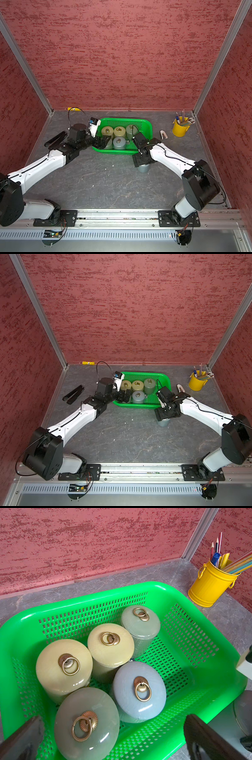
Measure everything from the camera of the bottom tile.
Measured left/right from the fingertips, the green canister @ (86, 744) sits 30 millimeters left.
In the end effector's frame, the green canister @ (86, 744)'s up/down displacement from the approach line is 88 millimeters down.
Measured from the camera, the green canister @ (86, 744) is 167 millimeters away.
